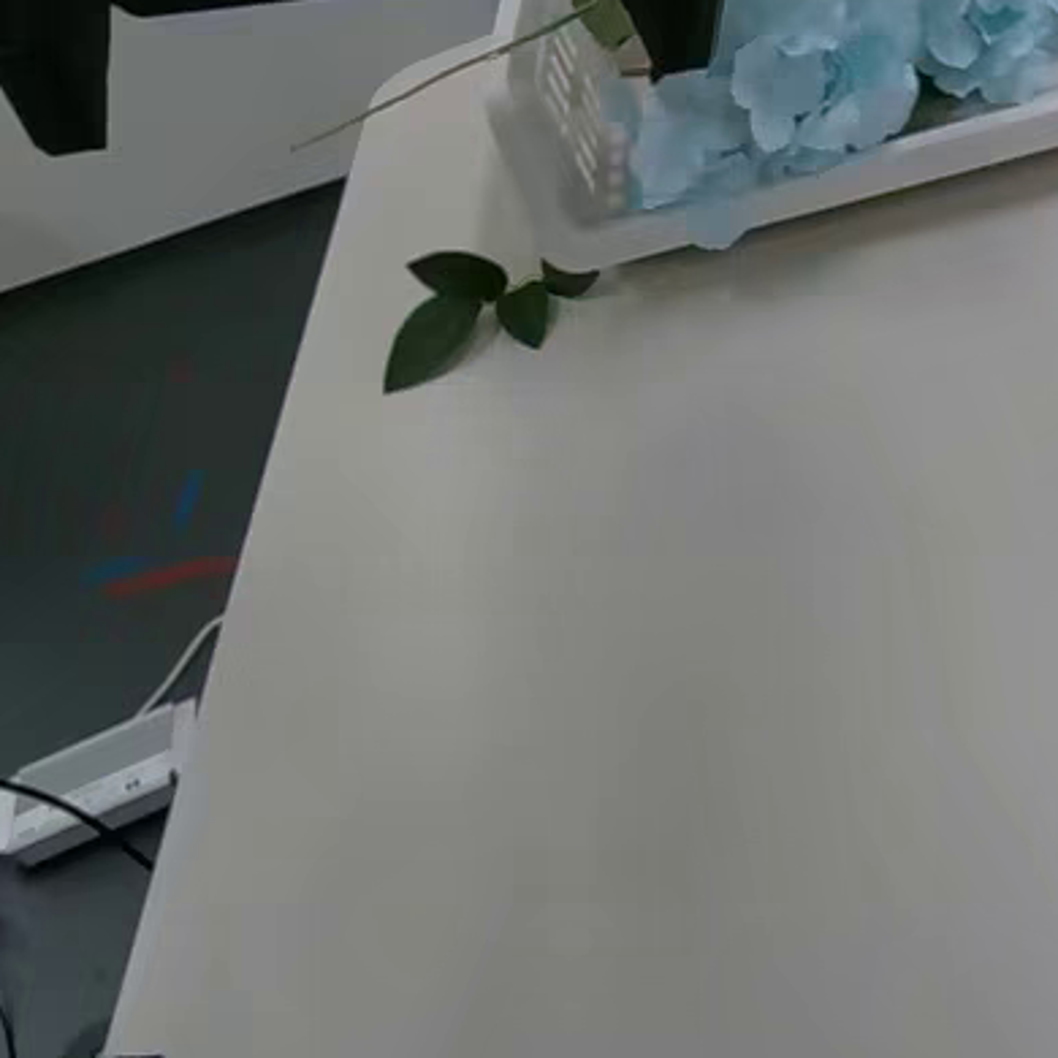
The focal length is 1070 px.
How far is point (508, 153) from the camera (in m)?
0.559
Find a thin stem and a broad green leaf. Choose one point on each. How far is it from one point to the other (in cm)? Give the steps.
Thin stem: at (573, 17), depth ≈ 67.6 cm
Broad green leaf: at (427, 343), depth ≈ 61.7 cm
Gap in the image plane ≈ 23.5 cm
Depth gap = 67.6 - 61.7 = 5.9 cm
Straight-line distance = √(gap in the image plane² + depth gap²) = √(23.5² + 5.9²) = 24.2 cm
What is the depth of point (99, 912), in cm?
140.8
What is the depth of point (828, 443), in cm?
47.3
